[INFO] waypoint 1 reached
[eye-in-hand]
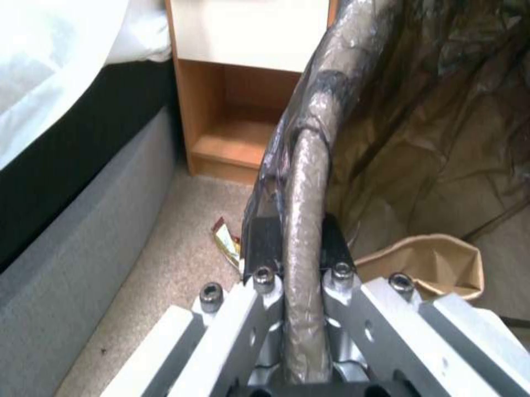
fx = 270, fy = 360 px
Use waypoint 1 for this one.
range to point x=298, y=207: 0.10 metres.
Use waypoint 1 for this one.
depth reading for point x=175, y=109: 0.78 metres.
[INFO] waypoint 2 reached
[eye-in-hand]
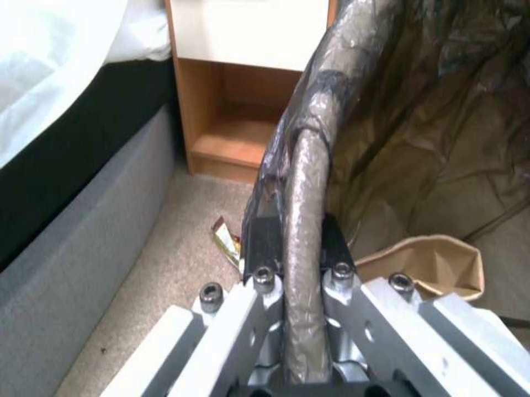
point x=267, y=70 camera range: 0.93 metres.
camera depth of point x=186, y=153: 0.83 metres.
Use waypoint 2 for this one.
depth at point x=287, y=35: 0.58 metres.
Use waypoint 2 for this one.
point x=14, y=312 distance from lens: 0.37 metres.
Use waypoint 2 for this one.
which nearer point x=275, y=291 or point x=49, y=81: Point x=275, y=291.
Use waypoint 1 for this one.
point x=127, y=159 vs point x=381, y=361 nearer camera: Point x=381, y=361.
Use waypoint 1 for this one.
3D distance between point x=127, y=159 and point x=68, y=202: 0.15 metres.
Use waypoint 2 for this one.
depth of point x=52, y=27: 0.32 metres.
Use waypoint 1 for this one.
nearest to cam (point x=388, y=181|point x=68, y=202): Point x=388, y=181.
